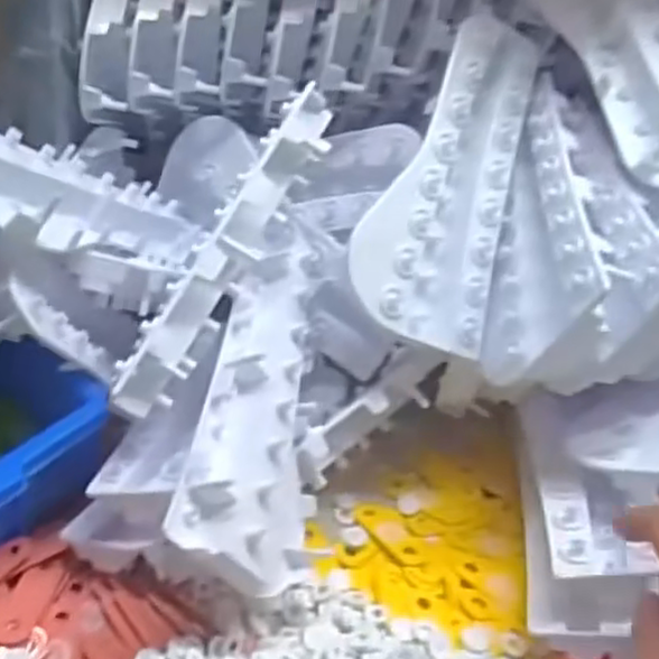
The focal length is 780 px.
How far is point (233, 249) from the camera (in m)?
0.456
